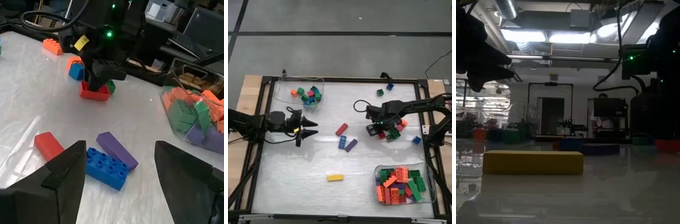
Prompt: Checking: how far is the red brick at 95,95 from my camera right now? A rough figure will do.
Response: Roughly 0.44m.

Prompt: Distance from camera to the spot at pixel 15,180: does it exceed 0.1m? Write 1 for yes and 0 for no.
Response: 1

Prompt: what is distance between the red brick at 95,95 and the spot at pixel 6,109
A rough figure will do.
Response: Approximately 0.19m.

